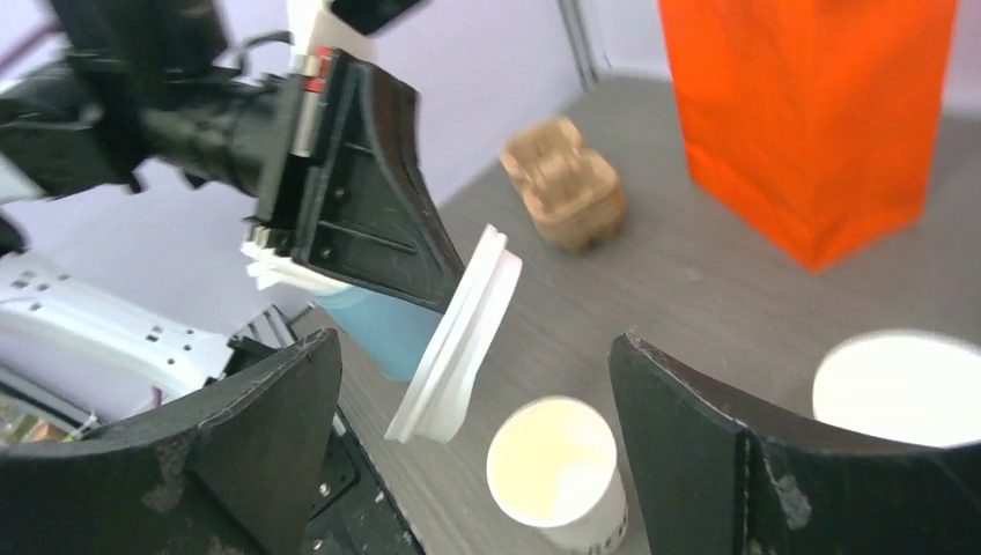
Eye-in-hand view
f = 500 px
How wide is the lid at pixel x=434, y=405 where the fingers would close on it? Around 1.8 centimeters across.
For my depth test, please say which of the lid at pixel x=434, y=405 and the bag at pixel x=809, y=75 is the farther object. The bag, by depth.
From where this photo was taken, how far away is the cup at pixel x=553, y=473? 32.8 centimeters.
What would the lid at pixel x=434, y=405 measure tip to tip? around 6.7 centimeters
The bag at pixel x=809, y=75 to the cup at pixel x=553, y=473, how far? Somewhere around 32.3 centimeters.
